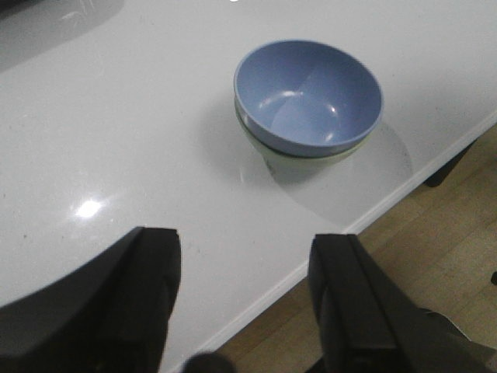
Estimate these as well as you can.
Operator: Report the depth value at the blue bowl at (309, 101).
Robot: Roughly 394 millimeters from the viewpoint.
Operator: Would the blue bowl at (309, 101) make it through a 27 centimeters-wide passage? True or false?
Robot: True.
